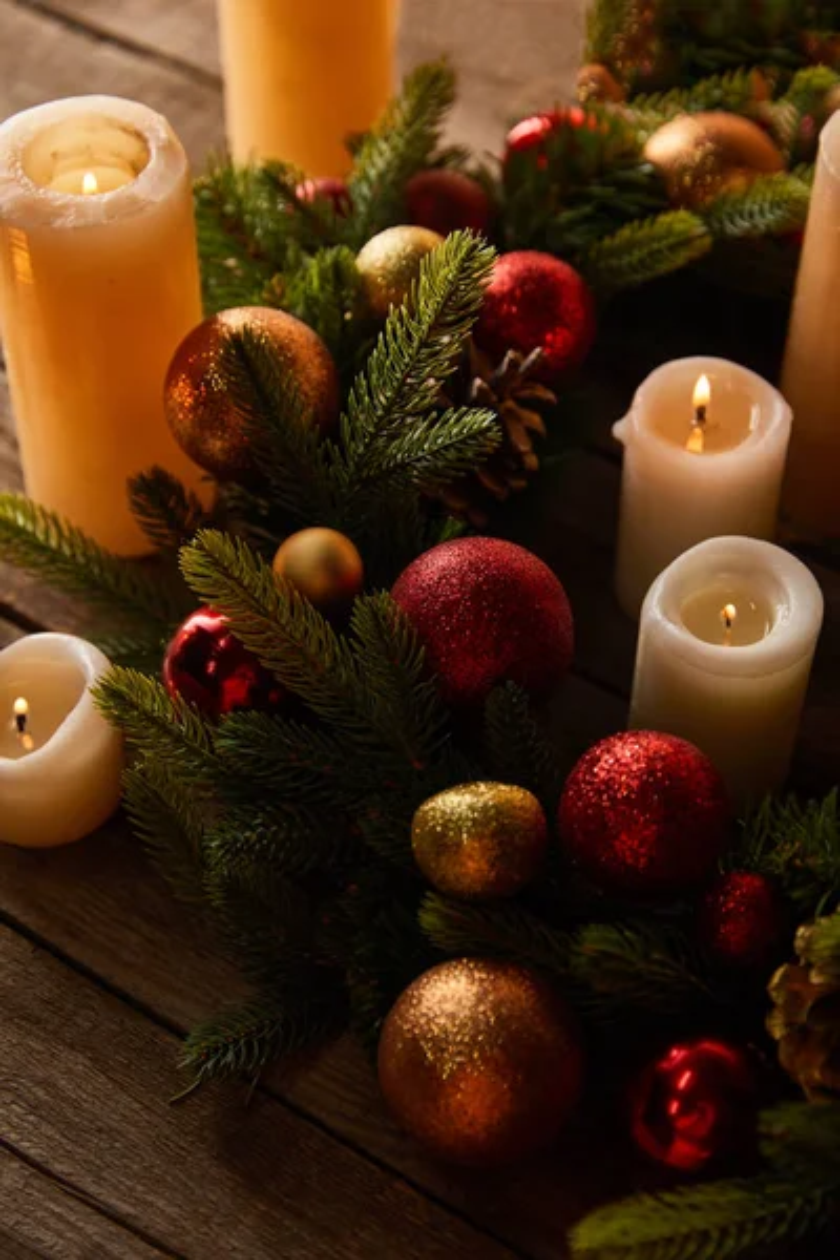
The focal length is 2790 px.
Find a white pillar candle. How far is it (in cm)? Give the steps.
Location: (729, 658)
Endpoints: (731, 538), (736, 803)
Size in the image = sqrt((736 - 731)^2 + (803 - 538)^2) = 265 px
Real size ≈ 8.3 cm
Distance from the camera = focal length * real size / size in the image = 2790 * 8.3 / 265 = 87.4 cm
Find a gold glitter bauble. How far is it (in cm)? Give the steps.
Location: (479, 1061)
Endpoints: (439, 967), (519, 1158)
Size in the image = sqrt((519 - 439)^2 + (1158 - 967)^2) = 207 px
Real size ≈ 6.0 cm
Distance from the camera = focal length * real size / size in the image = 2790 * 6.0 / 207 = 80.9 cm
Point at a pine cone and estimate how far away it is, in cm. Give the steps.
Location: (515, 427)
Endpoints: (481, 528), (513, 351)
Size in the image = sqrt((513 - 481)^2 + (528 - 351)^2) = 180 px
Real size ≈ 6.2 cm
Distance from the camera = focal length * real size / size in the image = 2790 * 6.2 / 180 = 96.1 cm
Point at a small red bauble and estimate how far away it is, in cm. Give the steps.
Location: (488, 618)
Endpoints: (412, 563), (563, 673)
Size in the image = sqrt((563 - 412)^2 + (673 - 563)^2) = 187 px
Real size ≈ 5.8 cm
Distance from the camera = focal length * real size / size in the image = 2790 * 5.8 / 187 = 86.5 cm
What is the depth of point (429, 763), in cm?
87.0
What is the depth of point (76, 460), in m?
1.00
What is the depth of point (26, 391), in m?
0.99
